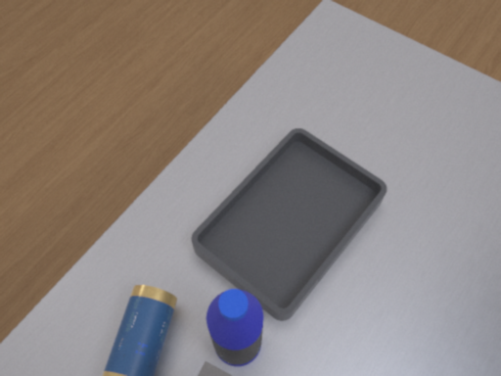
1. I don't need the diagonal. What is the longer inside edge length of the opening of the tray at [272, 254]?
24.1 centimeters
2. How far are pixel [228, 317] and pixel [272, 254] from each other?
22.7 centimeters
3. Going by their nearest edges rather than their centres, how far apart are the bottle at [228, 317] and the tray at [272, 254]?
2.3 centimeters
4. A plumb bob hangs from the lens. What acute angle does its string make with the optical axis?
29 deg
